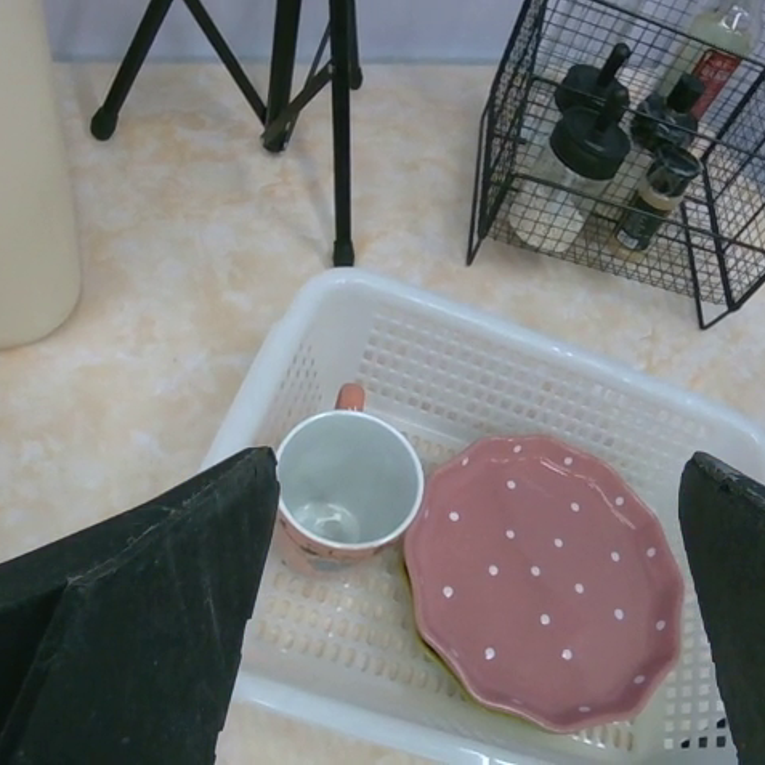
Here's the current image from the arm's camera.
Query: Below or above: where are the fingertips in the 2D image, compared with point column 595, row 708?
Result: above
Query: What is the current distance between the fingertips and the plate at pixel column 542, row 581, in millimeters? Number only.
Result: 330
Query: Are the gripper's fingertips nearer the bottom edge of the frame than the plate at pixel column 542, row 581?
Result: no
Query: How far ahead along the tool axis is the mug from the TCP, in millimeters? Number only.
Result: 158
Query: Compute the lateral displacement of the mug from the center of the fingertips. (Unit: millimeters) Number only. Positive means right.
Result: -86
